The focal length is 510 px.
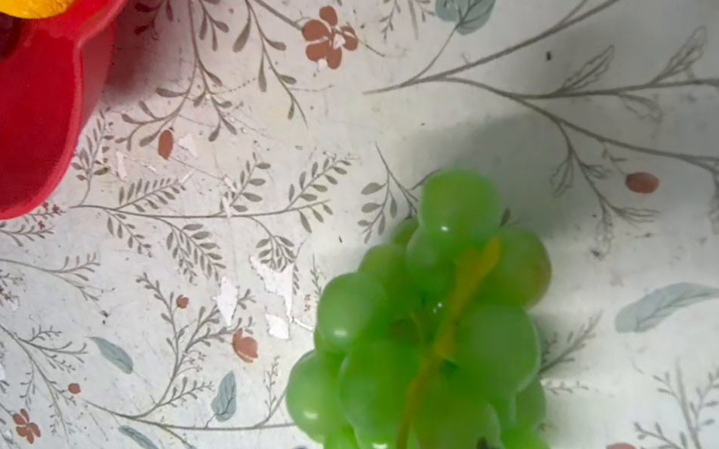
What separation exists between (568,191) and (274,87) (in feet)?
0.334

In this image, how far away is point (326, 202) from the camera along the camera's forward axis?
0.178 metres

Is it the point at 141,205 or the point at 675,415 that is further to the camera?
the point at 141,205

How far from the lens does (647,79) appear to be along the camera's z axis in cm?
12.9

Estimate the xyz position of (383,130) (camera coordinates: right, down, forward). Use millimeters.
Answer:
(8, -29, 163)

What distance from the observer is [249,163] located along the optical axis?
188 millimetres

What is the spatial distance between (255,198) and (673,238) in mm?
137

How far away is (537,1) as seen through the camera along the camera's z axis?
0.445 feet

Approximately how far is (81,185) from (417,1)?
162mm

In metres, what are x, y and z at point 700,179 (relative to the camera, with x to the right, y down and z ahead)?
(0.091, -0.011, 0.129)

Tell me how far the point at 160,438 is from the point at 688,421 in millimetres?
210

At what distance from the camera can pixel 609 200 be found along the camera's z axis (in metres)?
0.140

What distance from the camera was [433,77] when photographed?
153mm

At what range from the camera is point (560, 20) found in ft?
0.440

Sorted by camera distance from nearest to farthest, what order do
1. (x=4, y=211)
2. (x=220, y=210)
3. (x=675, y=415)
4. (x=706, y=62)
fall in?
1. (x=706, y=62)
2. (x=675, y=415)
3. (x=4, y=211)
4. (x=220, y=210)

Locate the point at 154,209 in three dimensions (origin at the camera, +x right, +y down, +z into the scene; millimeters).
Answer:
(-81, -6, 212)

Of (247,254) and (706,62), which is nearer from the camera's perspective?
(706,62)

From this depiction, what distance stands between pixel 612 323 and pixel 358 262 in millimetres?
82

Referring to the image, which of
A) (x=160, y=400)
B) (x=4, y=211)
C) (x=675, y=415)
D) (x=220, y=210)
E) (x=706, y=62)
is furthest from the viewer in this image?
(x=160, y=400)

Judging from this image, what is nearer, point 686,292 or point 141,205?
point 686,292

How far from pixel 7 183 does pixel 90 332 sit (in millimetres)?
89

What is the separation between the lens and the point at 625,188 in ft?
0.450

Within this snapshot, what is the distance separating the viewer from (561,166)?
0.143 m
